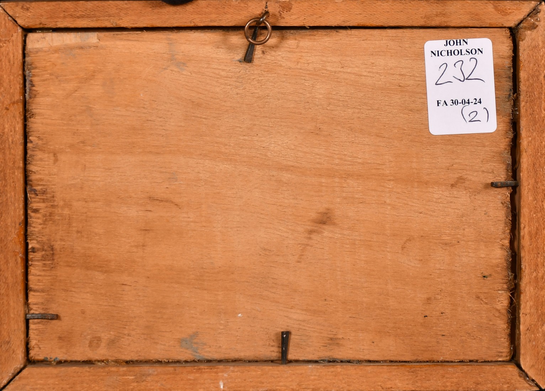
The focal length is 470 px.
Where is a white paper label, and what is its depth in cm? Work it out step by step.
Location: (460, 86)
Edges: (458, 39), (463, 133)
Span in pixels = sqrt((463 - 458)^2 + (133 - 39)^2) = 94 px
Actual span ≈ 5.0 cm
Distance = focal length * actual span / span in pixels = 470 * 5.0 / 94 = 25.0 cm
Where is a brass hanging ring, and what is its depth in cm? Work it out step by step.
Location: (257, 24)
Edges: (250, 42), (268, 11)
Span in pixels = sqrt((268 - 250)^2 + (42 - 11)^2) = 36 px
Actual span ≈ 1.9 cm
Distance = focal length * actual span / span in pixels = 470 * 1.9 / 36 = 24.8 cm
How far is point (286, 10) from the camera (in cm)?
24.8
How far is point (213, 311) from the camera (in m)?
0.248
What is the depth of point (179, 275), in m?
0.248
